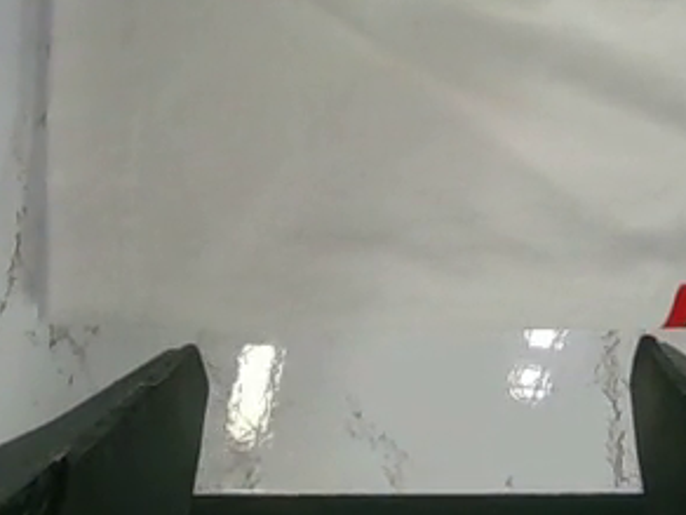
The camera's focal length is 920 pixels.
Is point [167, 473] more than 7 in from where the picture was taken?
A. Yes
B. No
B

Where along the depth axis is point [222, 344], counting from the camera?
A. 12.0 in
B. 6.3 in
A

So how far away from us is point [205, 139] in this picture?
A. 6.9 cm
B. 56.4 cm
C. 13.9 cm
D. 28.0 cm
D

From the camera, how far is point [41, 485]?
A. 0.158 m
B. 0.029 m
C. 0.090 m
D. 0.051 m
C

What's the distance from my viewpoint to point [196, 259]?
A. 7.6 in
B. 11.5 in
B

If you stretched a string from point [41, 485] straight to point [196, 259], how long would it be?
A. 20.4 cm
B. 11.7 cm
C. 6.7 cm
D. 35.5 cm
A

